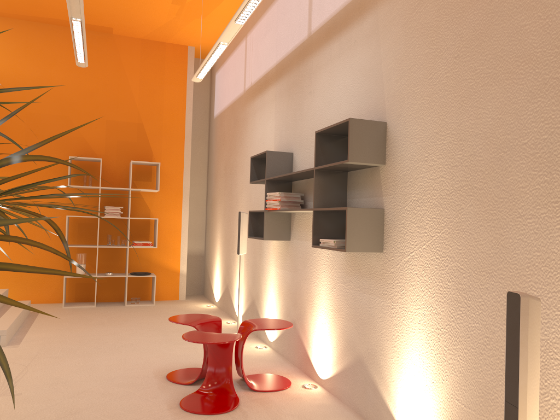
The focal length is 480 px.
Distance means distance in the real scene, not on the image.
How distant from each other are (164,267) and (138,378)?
3617 mm

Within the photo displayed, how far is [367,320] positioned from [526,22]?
6.13 feet

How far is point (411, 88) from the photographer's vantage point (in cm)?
271

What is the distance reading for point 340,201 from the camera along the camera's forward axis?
11.0 feet

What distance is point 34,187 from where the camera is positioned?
2.09 metres

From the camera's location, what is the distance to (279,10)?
4860 mm

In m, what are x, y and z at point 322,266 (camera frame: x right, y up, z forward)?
(0.32, -0.43, 3.70)

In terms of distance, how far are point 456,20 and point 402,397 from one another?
6.55 feet

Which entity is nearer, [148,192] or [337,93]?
[337,93]

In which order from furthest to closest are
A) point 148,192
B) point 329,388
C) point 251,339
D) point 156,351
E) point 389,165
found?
1. point 148,192
2. point 251,339
3. point 156,351
4. point 329,388
5. point 389,165

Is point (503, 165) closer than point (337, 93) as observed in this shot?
Yes

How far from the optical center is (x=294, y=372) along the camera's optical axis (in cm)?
394

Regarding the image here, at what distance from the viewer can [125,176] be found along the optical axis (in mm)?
7027

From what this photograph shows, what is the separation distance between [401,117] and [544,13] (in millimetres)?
981

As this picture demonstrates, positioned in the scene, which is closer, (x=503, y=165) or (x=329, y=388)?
(x=503, y=165)

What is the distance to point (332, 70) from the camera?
3.66 metres

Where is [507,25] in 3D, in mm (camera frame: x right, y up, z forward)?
(976, 791, 2078)

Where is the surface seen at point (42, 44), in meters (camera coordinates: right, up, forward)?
(-3.27, 2.28, 6.67)

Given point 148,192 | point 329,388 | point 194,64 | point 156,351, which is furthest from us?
point 194,64

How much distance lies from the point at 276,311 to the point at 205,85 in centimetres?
467

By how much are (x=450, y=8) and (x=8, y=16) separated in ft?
20.5

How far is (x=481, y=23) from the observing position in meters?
2.22

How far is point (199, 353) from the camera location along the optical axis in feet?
14.5
